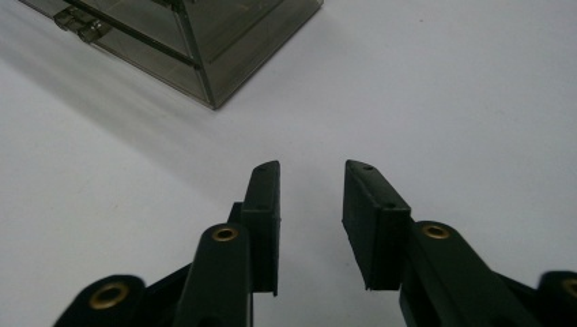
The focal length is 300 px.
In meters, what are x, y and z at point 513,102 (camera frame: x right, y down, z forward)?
(0.143, -0.038, 0.186)

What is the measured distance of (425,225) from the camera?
0.07m

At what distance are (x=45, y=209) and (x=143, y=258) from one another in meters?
0.07

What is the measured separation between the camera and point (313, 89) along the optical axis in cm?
19.5

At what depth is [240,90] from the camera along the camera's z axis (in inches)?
7.67

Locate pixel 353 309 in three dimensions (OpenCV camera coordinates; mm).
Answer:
(29, 65, 130)

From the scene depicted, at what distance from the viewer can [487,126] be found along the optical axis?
17.8 cm

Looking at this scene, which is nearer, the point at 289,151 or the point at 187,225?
the point at 187,225

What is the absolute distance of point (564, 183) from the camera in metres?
0.16

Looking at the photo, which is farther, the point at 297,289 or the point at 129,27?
the point at 129,27

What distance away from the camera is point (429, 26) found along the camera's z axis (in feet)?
0.73

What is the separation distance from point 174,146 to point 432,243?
0.15 m

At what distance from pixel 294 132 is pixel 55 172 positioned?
0.14 metres

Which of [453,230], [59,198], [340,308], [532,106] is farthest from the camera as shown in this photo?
[532,106]

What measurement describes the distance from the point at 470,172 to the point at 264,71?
0.462 ft

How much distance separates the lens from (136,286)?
0.184ft

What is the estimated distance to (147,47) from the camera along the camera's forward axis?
0.572 feet

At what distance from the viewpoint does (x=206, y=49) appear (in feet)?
0.49

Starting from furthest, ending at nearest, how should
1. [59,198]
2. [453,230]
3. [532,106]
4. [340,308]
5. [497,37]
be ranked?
[497,37] > [532,106] > [59,198] > [340,308] > [453,230]

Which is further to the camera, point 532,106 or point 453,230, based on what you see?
point 532,106

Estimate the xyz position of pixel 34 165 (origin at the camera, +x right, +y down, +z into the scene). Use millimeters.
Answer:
(-146, 1, 169)

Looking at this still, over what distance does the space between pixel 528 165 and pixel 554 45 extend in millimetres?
113

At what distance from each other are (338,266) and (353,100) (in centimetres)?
10.4
